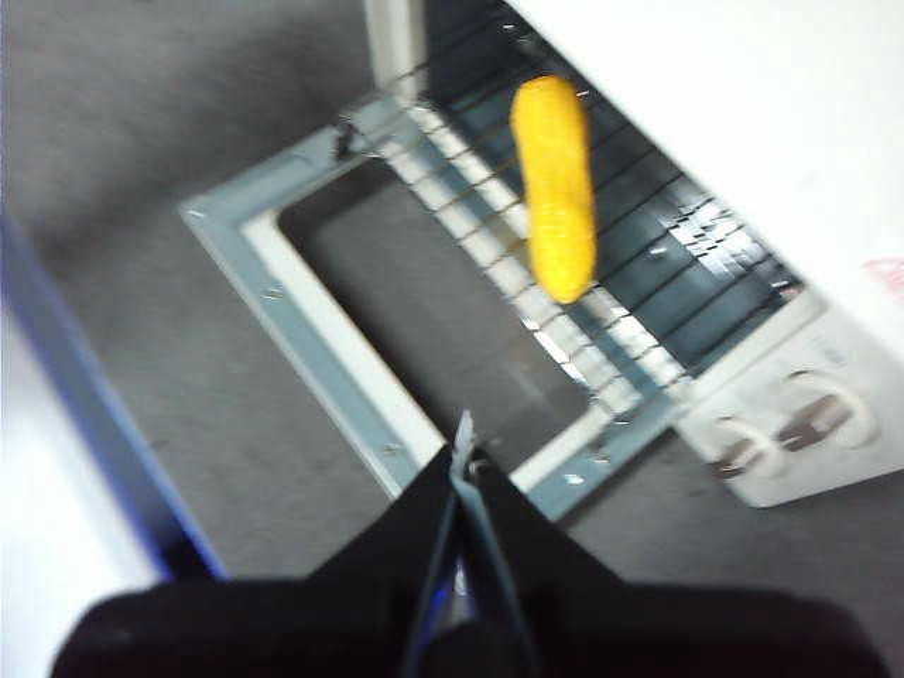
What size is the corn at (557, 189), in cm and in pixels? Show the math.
Actual span ≈ 12.8 cm
Edges: (542, 76), (573, 302)
Apparent span = √((573 - 542)² + (302 - 76)²) = 228 px
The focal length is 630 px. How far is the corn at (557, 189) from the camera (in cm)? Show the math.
Depth = focal length · actual span / apparent span = 630 · 12.8 / 228 = 35.4 cm
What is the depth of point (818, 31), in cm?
26.1
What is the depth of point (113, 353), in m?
0.404
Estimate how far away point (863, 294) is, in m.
0.218
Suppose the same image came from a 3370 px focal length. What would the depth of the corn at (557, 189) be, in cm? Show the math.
Depth = focal length · actual span / apparent span = 3370 · 12.8 / 228 = 189.2 cm
